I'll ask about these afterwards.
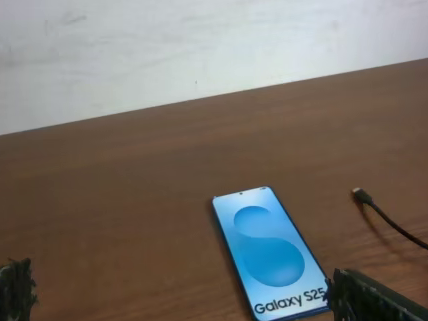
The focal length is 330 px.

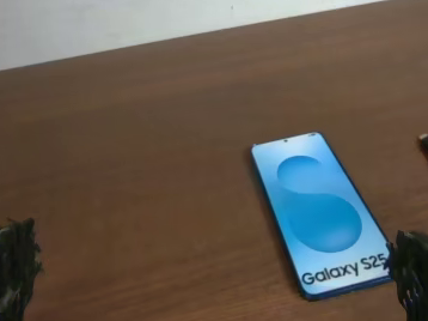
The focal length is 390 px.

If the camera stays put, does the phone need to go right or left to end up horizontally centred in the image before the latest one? left
